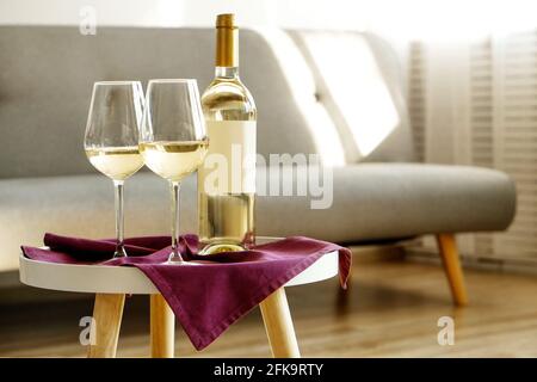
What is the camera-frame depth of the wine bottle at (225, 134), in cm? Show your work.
Edges: (231, 13), (225, 251)
Physical size parallel to the image plane ≈ 30.3 cm
Apparent size = sqrt((231 - 225)^2 + (251 - 13)^2) = 238 px
Focal length ≈ 1790 px
Distance = focal length * physical size / apparent size = 1790 * 30.3 / 238 = 227.9 cm
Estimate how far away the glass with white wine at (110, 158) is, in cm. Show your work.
Edges: (113, 80), (113, 256)
Physical size parallel to the image plane ≈ 22.0 cm
Apparent size = 256 - 80 = 176 px
Distance = focal length * physical size / apparent size = 1790 * 22.0 / 176 = 223.8 cm
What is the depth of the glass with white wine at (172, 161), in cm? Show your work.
Edges: (173, 78), (173, 264)
Physical size parallel to the image plane ≈ 22.6 cm
Apparent size = 264 - 78 = 186 px
Distance = focal length * physical size / apparent size = 1790 * 22.6 / 186 = 217.5 cm
